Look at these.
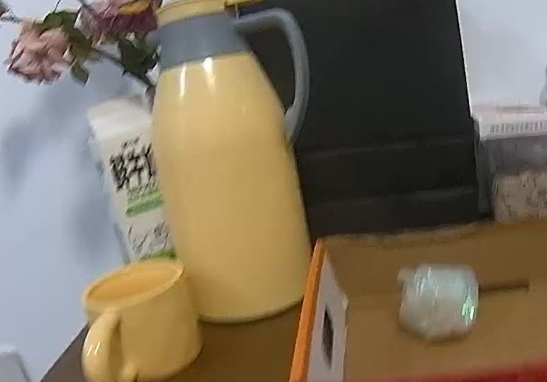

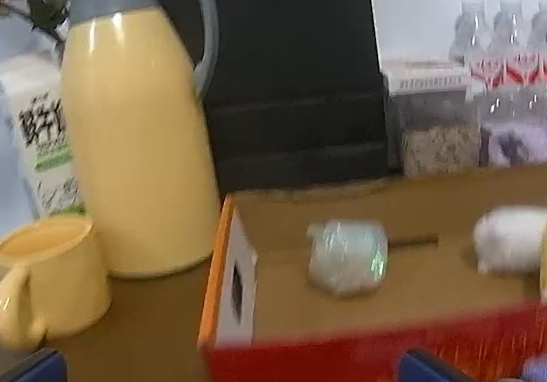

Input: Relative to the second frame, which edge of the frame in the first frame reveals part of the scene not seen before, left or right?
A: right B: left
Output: B: left
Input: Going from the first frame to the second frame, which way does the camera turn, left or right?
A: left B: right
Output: B: right
